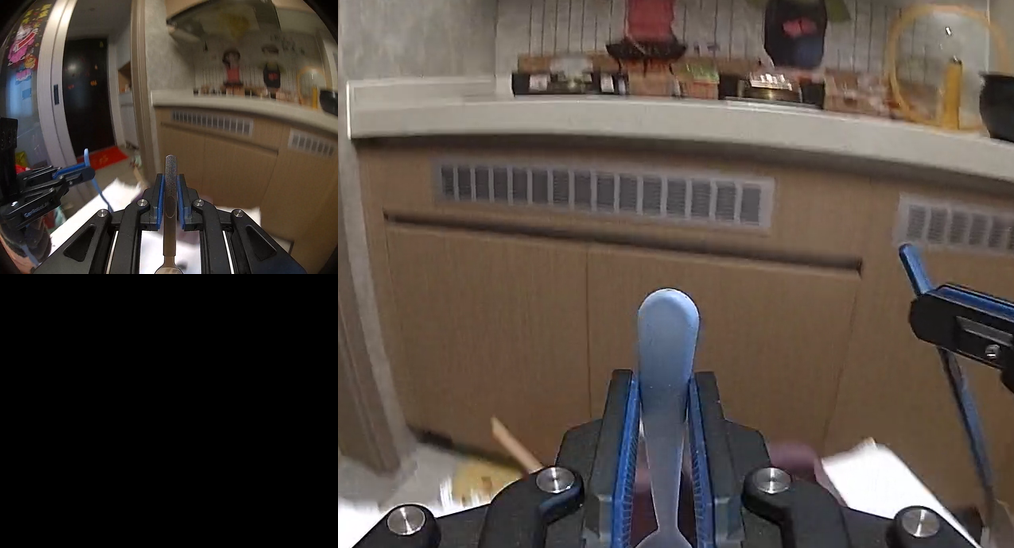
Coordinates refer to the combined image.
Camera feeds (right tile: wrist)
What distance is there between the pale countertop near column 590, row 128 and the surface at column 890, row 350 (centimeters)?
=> 60.5
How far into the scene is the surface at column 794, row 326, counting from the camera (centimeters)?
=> 78.1
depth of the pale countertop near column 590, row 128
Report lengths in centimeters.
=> 70.1
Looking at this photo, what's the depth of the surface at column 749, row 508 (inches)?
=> 3.1
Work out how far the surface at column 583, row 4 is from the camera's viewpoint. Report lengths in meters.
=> 1.191
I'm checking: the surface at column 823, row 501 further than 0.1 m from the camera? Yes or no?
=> No.
